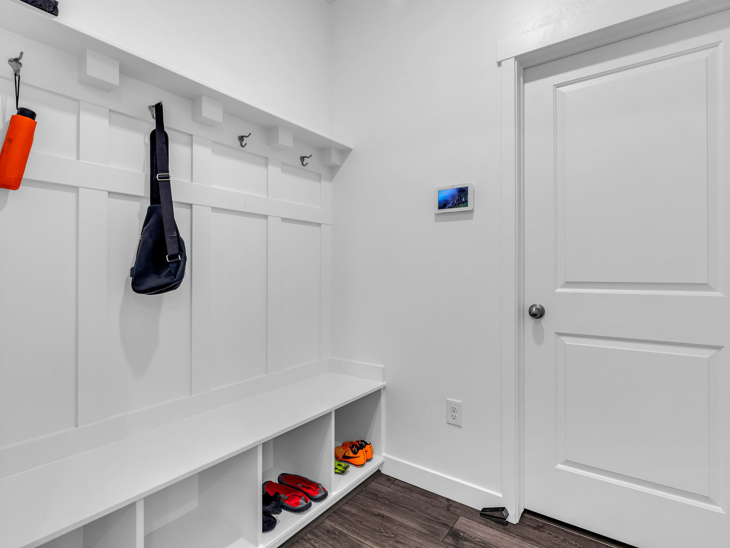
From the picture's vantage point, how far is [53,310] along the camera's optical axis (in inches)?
50.4

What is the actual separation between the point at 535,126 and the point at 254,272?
56.9 inches

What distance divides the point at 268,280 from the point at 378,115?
107 cm

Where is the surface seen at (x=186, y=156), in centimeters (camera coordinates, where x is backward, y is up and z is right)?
(-162, 49, -73)

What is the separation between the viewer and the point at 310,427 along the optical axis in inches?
71.2

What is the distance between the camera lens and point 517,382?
64.7 inches

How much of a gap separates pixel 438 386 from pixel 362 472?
57cm

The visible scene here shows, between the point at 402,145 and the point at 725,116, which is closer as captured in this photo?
the point at 725,116

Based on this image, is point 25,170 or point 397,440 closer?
point 25,170

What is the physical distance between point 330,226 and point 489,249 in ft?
3.17

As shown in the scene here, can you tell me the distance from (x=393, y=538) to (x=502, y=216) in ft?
4.60

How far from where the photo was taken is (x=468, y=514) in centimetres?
167

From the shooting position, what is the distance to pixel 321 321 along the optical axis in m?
2.22

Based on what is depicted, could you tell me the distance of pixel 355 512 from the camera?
169cm

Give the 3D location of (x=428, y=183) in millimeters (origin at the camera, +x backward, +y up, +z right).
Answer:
(-1900, 451, 322)

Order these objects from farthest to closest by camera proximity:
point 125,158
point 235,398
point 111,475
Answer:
point 235,398 > point 125,158 > point 111,475

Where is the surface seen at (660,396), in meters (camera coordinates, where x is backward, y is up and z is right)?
(-1.39, -0.46, 1.11)

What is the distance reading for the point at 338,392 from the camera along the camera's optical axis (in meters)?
1.91

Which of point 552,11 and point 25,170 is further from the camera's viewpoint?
point 552,11

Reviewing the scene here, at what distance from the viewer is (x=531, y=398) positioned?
5.40 ft

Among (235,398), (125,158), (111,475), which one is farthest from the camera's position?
(235,398)

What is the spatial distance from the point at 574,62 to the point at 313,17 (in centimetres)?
147

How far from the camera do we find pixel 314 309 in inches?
85.7
